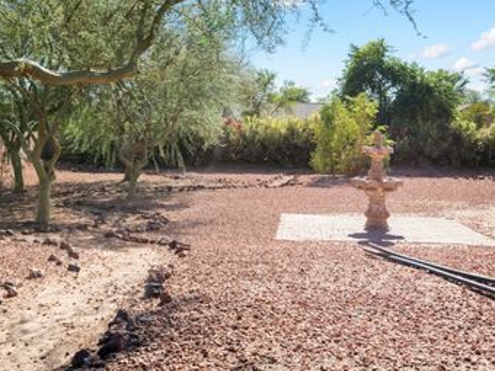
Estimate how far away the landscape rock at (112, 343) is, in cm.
434.4
